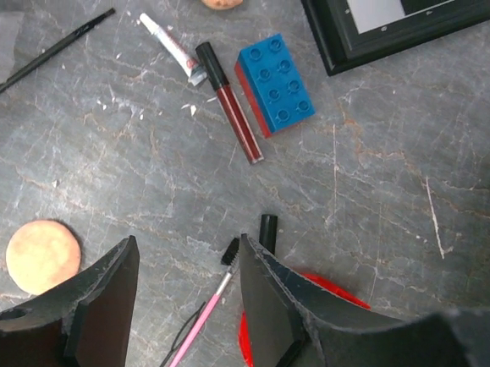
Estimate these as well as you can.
Please say distance from gripper finger tip until the blue brick.
about 6.5 inches
